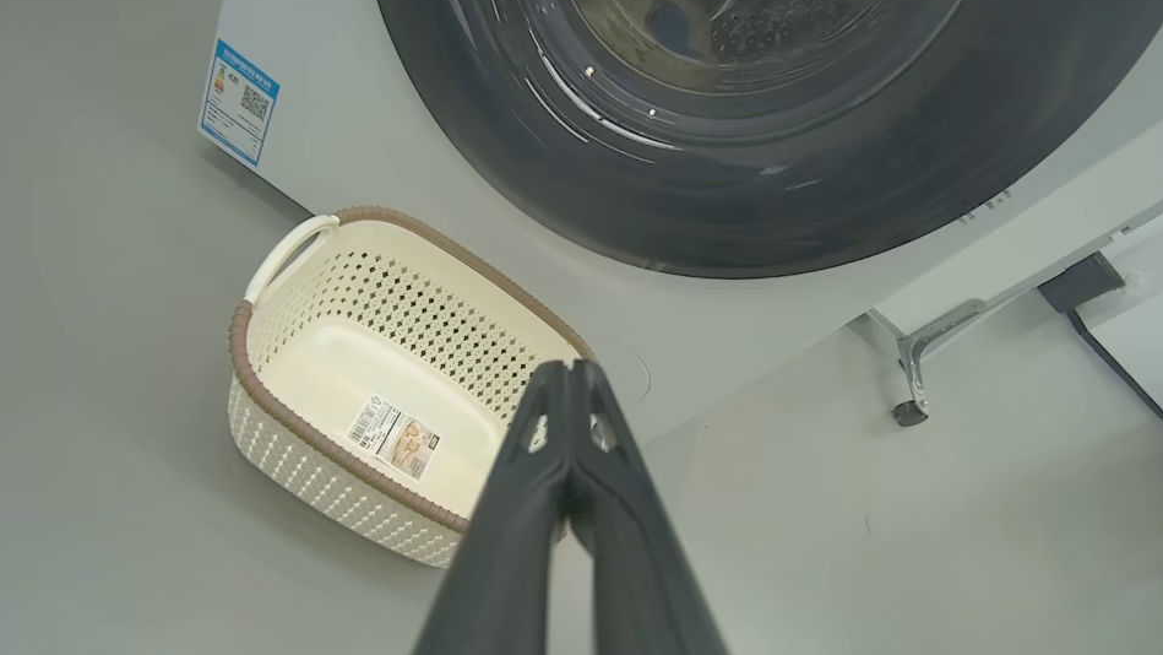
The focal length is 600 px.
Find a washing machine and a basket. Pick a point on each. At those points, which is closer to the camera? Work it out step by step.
Washing machine: at (700, 76), depth ≈ 46.8 cm
Basket: at (390, 340), depth ≈ 61.0 cm
Depths: 46.8 < 61.0
Answer: washing machine
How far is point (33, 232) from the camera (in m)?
0.494
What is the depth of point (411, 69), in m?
0.455
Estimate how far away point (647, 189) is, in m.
0.464
